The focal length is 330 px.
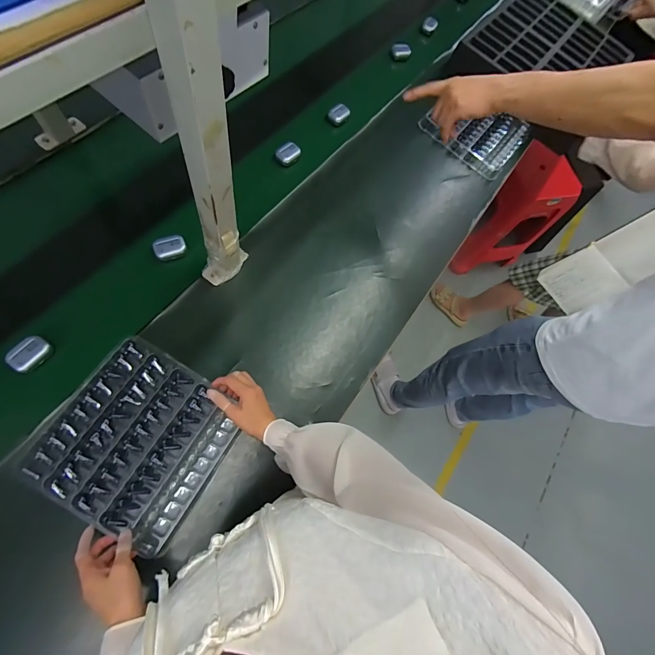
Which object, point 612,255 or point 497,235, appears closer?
point 612,255

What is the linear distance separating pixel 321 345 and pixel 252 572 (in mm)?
430

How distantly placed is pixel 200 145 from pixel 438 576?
448mm

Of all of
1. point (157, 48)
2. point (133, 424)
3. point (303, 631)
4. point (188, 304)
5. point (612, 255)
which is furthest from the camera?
point (612, 255)

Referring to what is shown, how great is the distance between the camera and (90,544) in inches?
18.23

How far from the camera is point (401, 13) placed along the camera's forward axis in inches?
38.85

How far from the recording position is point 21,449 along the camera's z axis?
0.49 m

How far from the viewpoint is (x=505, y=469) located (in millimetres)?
1508

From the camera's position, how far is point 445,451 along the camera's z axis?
1.34 m

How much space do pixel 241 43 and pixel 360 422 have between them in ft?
3.83

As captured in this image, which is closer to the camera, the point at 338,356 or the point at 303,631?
the point at 303,631

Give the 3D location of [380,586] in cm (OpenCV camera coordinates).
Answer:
(3.4, 16.9, 21.8)

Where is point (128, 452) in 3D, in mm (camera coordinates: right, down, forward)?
(-306, 192, 514)

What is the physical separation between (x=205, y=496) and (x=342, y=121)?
873mm

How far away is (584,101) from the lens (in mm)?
456

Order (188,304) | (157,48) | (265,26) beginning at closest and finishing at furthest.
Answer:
(157,48) → (265,26) → (188,304)

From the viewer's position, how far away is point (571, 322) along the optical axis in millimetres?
686

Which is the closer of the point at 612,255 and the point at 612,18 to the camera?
the point at 612,255

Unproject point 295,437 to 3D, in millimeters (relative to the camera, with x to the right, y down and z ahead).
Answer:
(-49, 167, 510)

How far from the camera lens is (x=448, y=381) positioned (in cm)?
99.6

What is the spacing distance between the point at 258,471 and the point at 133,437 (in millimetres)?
204

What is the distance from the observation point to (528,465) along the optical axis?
1.44 meters

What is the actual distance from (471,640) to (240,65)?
1.988 feet
